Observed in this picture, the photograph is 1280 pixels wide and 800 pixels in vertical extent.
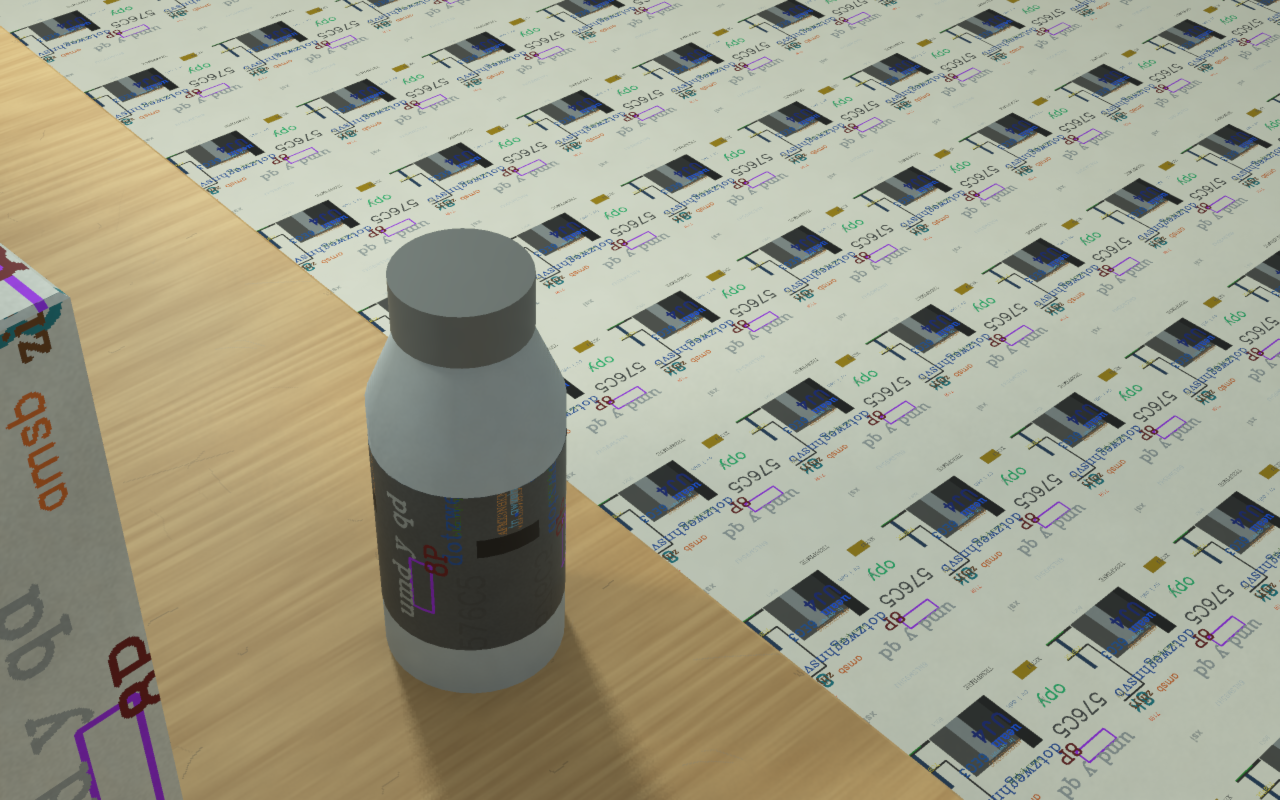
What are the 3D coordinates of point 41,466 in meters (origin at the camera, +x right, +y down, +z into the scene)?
(-0.072, 0.008, 0.210)

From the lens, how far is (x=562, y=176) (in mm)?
1663

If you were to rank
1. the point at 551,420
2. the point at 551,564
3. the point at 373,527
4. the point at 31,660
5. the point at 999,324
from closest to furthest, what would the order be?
the point at 31,660, the point at 551,420, the point at 551,564, the point at 373,527, the point at 999,324

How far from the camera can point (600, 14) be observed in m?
1.906

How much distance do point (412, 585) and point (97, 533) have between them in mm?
165

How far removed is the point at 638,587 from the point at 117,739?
0.655 ft

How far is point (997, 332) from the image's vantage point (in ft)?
4.932

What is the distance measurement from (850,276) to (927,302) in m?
0.073

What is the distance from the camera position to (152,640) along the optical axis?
0.412m

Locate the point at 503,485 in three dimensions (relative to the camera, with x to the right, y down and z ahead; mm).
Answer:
(-28, 18, 363)

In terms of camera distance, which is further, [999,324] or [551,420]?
[999,324]

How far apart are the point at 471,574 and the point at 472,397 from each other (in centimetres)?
4.6

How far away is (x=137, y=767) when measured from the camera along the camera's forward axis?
251 millimetres

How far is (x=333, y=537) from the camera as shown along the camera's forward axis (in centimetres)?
44.0

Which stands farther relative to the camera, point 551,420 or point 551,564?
point 551,564

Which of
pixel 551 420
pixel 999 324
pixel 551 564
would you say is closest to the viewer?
pixel 551 420

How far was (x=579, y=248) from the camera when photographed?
1.576 m

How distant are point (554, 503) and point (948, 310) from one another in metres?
1.184

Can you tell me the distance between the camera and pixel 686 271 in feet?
5.101

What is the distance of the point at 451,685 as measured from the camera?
1.320 ft

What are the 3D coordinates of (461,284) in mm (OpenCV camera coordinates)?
(-36, -23, 348)

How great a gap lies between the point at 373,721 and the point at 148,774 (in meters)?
0.144
